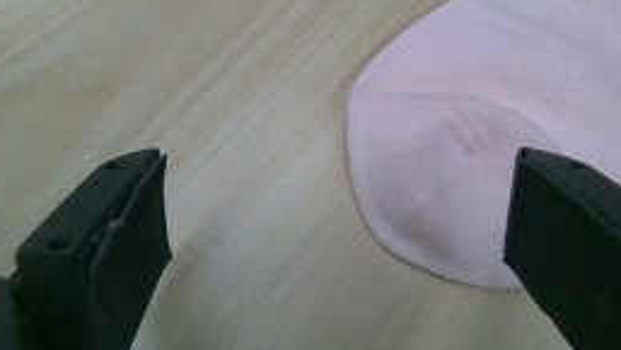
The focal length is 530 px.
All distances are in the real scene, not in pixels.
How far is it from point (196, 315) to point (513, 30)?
12.2 cm

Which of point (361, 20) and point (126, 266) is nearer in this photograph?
point (126, 266)

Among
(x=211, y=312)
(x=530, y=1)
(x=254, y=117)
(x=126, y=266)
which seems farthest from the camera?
(x=530, y=1)

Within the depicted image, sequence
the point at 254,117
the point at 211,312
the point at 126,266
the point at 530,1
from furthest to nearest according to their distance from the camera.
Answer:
the point at 530,1 → the point at 254,117 → the point at 211,312 → the point at 126,266

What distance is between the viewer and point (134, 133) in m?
0.135

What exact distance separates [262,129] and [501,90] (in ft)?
0.228

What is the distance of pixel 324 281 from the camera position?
0.125m

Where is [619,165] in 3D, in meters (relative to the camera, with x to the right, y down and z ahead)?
(0.084, -0.003, 0.147)

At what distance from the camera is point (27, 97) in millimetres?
135

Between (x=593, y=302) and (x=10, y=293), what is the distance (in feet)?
0.259

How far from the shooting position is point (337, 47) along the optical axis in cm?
15.2

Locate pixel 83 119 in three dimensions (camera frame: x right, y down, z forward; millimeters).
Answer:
(-60, -15, 135)

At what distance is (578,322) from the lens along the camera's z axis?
81 millimetres

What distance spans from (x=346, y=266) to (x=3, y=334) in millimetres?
82

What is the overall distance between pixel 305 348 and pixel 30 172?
0.080 meters

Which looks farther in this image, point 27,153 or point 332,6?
point 332,6

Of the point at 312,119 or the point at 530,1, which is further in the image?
the point at 530,1

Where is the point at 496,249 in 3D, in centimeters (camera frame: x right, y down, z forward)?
(4.6, 1.8, 13.3)

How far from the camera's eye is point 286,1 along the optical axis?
0.157 m

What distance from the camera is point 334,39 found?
15.3cm

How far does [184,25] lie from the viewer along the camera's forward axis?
0.150 m

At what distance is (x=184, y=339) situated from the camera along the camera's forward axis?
117mm
